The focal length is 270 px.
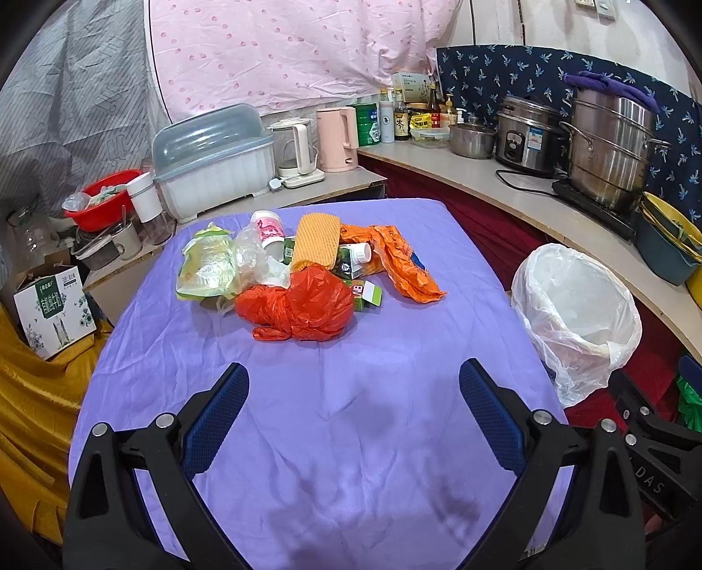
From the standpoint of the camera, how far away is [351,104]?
99.5 cm

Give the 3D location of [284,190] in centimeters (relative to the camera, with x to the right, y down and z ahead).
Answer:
(-22.2, -30.9, 82.4)

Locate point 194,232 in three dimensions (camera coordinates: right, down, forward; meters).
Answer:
(-0.394, -0.131, 0.582)

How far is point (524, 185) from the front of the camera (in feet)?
2.069

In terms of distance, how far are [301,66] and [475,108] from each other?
0.828m

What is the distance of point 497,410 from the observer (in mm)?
74

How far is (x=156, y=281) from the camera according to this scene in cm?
44.2

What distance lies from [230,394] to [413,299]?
31.4 cm

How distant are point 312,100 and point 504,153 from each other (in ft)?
2.472

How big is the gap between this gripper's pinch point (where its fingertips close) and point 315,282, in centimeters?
15.2

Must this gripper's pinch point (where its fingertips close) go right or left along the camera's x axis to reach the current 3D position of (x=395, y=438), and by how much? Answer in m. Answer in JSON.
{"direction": "right", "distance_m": 0.043}

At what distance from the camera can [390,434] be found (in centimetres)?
23.5

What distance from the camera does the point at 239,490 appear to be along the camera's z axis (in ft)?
0.610

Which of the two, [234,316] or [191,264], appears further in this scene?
[234,316]

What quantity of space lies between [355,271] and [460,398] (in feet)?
0.710

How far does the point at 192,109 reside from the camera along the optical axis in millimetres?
662

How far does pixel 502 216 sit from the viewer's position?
0.583 m

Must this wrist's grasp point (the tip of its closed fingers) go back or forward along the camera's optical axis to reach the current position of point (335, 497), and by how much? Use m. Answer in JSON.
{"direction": "forward", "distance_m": 0.057}

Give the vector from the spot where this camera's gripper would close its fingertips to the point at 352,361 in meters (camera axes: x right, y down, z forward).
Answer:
(0.001, 0.054, 0.172)

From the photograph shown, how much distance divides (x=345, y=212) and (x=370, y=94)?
2.748ft

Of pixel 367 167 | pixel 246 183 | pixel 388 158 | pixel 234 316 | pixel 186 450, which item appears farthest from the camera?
pixel 367 167

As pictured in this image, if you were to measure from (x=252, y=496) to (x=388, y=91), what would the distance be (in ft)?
4.713

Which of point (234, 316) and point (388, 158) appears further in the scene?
point (388, 158)

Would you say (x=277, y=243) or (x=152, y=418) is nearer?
(x=152, y=418)

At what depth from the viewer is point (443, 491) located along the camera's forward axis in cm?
18.4

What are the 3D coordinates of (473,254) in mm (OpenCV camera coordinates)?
(218, -54, 451)

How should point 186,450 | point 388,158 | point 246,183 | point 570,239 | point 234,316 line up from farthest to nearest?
1. point 388,158
2. point 246,183
3. point 570,239
4. point 234,316
5. point 186,450
